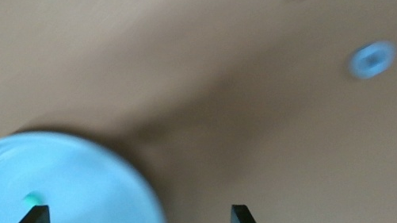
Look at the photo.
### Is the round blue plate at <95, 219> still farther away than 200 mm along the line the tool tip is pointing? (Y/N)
N

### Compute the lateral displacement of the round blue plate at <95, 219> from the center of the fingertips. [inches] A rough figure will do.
2 in left.

